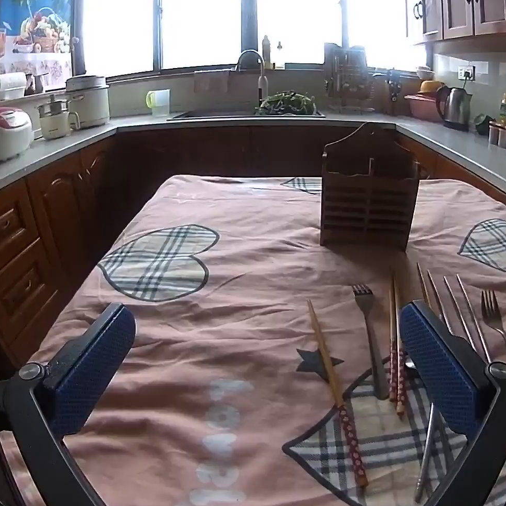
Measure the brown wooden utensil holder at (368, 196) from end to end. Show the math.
Physical span: about 19.1 cm
Edge pixels: (364, 244), (373, 123)
Span in pixels = sqrt((373 - 364)^2 + (244 - 123)^2) = 121 px
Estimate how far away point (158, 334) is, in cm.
30.6
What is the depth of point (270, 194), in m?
0.693
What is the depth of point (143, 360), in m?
0.273
